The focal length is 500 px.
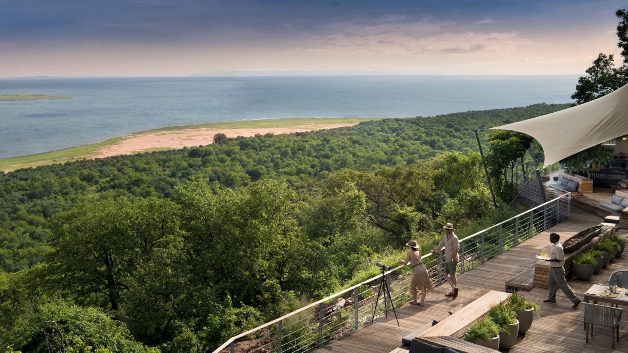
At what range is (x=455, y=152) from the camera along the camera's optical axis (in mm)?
36531

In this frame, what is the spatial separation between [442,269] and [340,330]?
3.13 meters

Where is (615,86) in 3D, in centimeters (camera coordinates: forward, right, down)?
(2159, 1300, -389)

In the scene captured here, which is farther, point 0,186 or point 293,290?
point 0,186

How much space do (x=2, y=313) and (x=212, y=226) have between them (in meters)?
13.7

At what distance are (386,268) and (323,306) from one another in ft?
29.8

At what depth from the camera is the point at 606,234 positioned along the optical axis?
1208 cm

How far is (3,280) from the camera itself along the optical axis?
96.4ft

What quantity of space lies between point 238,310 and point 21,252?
31.3m

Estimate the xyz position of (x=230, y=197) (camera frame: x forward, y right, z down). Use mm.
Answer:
(26953, -4500, 1106)

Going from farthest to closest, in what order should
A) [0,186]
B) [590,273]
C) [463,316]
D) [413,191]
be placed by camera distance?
1. [0,186]
2. [413,191]
3. [590,273]
4. [463,316]

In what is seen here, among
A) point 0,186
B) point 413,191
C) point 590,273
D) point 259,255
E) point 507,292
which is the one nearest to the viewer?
point 507,292

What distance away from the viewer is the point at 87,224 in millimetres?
25031

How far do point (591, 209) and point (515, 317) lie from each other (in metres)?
11.2

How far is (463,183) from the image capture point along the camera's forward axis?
109 feet

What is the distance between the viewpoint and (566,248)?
10.4 metres

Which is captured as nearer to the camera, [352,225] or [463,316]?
[463,316]

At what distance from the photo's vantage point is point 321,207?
33906 millimetres

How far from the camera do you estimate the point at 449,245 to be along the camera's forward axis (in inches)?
377

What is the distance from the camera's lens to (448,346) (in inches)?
216

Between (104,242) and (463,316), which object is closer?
(463,316)

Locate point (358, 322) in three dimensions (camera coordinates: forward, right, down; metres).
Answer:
(8.97, 0.80, 2.61)

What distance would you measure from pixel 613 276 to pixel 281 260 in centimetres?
1811
